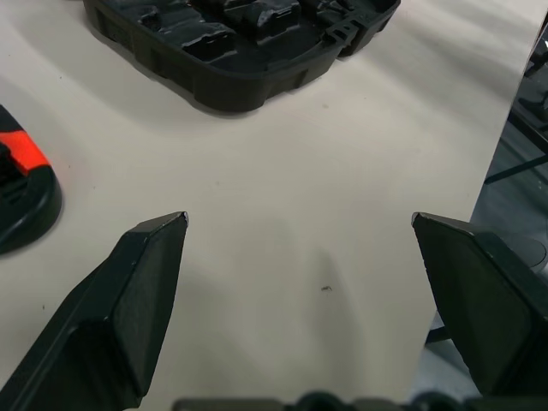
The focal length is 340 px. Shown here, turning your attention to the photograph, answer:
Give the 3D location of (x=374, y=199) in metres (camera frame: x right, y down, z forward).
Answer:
(0.055, -0.004, 0.181)

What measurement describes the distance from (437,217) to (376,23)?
21.5cm

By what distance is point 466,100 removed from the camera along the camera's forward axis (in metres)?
0.272

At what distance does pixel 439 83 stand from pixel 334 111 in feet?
0.401

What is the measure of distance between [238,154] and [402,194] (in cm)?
9.4

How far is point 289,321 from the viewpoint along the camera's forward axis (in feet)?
0.433

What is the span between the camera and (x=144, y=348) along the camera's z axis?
0.070m

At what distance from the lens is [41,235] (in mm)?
124

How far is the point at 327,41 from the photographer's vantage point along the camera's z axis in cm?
22.2

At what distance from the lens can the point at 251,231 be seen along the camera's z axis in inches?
5.91

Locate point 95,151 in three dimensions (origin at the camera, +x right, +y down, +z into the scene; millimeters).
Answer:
(-80, -25, 151)

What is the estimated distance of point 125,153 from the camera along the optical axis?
155mm

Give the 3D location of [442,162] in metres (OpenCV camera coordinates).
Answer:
(0.110, -0.029, 0.217)

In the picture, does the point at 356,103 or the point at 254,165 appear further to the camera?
the point at 356,103

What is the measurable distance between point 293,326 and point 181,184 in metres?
0.079

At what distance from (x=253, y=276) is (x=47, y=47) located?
16.4cm

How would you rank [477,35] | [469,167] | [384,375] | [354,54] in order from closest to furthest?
[384,375] → [469,167] → [354,54] → [477,35]

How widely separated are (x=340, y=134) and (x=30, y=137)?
0.525 ft

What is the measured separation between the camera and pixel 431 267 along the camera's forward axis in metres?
0.094

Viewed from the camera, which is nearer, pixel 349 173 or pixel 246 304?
pixel 246 304

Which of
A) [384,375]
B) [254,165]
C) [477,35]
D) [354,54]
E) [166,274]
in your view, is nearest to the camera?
[166,274]

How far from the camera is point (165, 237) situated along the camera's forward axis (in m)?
0.083

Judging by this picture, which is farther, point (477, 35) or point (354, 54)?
point (477, 35)
